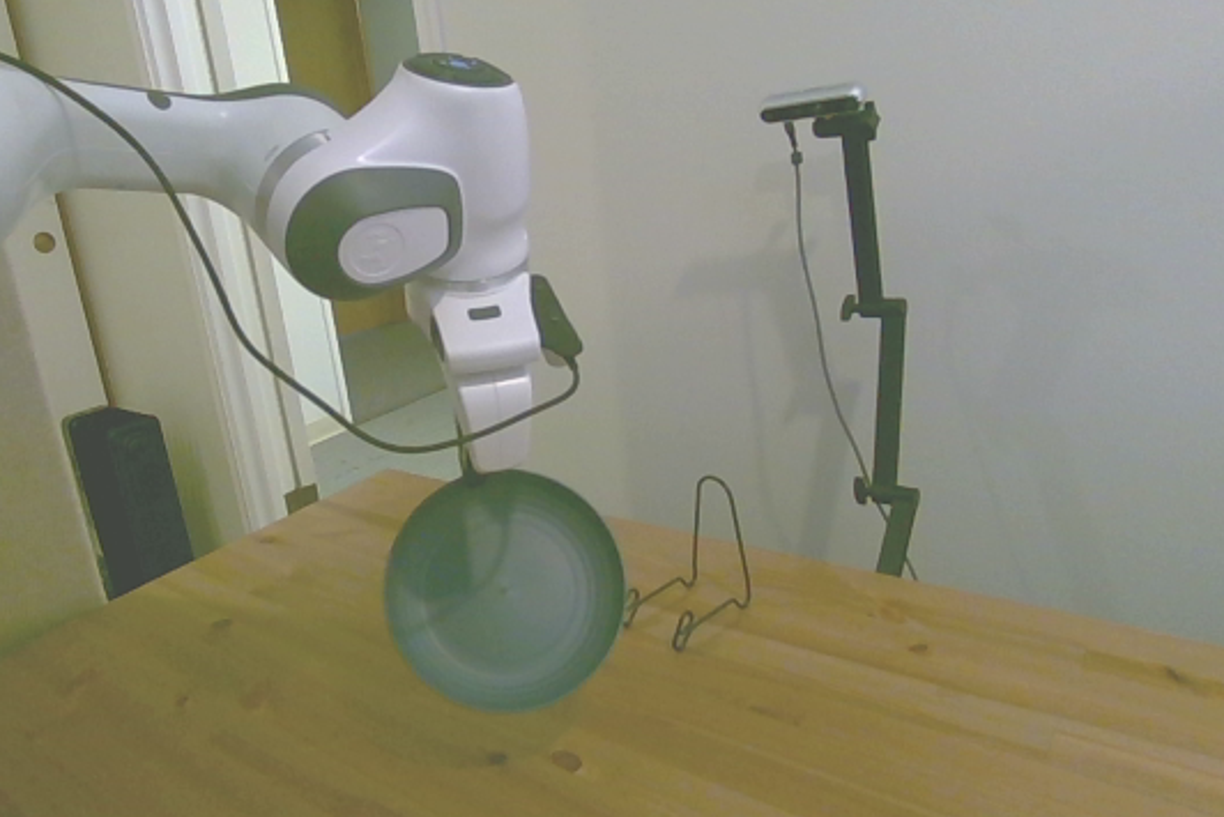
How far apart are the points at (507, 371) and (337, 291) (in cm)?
12.7
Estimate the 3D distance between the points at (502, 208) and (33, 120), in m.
0.261
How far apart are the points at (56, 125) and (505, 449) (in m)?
0.326
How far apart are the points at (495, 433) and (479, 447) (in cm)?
1.5
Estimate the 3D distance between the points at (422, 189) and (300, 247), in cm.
7.7
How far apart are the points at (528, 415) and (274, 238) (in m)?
0.198
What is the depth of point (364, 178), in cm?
50.3
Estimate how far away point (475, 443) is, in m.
0.598
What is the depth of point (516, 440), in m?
0.605
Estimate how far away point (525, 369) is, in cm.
59.3
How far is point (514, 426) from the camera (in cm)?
59.8
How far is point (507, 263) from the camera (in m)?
0.593
